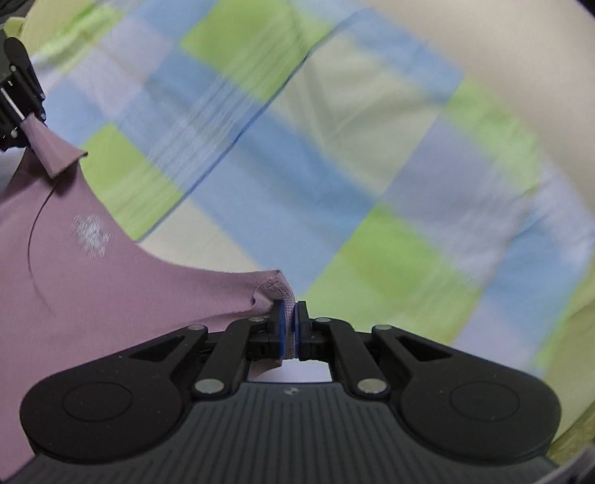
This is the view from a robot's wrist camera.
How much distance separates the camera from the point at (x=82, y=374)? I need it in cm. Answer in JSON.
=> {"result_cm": 4.9}
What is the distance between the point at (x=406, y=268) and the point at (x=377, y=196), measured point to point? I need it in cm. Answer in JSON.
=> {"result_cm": 8.9}
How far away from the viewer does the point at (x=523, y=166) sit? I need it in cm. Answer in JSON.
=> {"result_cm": 26.3}
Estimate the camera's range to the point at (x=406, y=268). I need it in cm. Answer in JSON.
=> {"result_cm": 29.3}
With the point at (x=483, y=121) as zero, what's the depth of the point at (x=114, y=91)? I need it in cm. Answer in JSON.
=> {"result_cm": 5.5}
